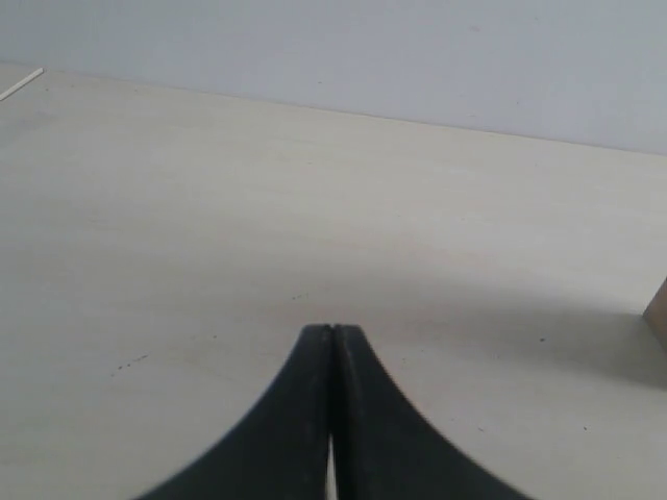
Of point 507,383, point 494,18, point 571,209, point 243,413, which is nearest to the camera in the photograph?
point 243,413

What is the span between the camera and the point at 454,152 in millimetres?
624

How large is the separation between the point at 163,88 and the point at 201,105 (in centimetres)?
7.2

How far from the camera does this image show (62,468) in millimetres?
268

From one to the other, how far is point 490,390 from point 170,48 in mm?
556

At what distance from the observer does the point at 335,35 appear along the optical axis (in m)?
0.630

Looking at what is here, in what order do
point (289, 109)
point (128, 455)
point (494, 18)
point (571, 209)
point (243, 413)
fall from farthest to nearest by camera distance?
point (289, 109), point (494, 18), point (571, 209), point (243, 413), point (128, 455)

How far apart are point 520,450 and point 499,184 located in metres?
0.328

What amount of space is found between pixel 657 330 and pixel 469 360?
161 mm

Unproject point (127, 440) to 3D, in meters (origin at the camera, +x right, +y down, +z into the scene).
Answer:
(-0.112, 0.117, 0.284)

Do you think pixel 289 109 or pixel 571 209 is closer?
pixel 571 209

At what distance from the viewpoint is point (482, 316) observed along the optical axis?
1.296 feet

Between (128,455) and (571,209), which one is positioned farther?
(571,209)

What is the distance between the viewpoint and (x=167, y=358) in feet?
1.087

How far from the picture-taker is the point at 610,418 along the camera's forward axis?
0.331m

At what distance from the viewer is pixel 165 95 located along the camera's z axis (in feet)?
2.184

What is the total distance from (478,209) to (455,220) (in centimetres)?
3.7

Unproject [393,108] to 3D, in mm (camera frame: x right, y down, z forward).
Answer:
(82, -157, 683)

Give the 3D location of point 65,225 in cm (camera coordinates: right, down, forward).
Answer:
(-22.1, -0.1, 42.9)

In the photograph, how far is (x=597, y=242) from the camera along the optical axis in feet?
1.634

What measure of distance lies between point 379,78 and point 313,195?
0.232 metres

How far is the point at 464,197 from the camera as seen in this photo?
53.9 cm
